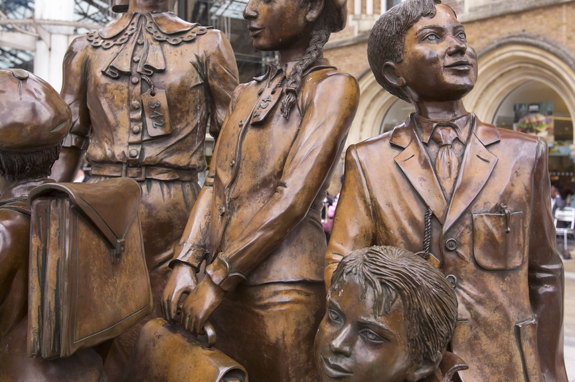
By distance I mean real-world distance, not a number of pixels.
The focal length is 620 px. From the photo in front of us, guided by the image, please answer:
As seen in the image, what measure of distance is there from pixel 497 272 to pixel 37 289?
109cm

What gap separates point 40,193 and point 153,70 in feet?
3.22

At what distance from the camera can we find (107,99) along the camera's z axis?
2.27 meters

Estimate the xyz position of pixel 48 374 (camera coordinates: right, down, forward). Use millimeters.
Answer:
(-572, 438, 1507)

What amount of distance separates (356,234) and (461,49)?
559 millimetres

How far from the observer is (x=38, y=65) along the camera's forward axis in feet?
29.1

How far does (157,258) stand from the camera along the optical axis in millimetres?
2239

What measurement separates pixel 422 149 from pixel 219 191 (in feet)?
2.07

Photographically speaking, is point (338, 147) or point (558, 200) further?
point (558, 200)

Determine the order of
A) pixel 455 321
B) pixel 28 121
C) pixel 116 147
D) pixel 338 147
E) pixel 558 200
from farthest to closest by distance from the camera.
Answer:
pixel 558 200 → pixel 116 147 → pixel 338 147 → pixel 28 121 → pixel 455 321

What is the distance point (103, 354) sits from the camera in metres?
1.78

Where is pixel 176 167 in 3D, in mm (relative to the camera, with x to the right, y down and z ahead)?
(-409, -89, 2275)

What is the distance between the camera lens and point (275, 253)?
5.85 ft

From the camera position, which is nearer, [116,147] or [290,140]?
[290,140]

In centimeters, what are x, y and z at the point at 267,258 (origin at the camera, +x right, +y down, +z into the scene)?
(-6, 19, 178)

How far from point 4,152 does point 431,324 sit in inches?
42.8

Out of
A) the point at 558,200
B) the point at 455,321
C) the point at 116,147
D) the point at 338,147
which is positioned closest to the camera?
the point at 455,321

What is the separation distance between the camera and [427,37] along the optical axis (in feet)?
5.33

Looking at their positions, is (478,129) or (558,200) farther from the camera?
(558,200)

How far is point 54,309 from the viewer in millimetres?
1365

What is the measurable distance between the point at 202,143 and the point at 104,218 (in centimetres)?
94

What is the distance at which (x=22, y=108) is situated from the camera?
1.47 metres

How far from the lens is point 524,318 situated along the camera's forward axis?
1597 mm
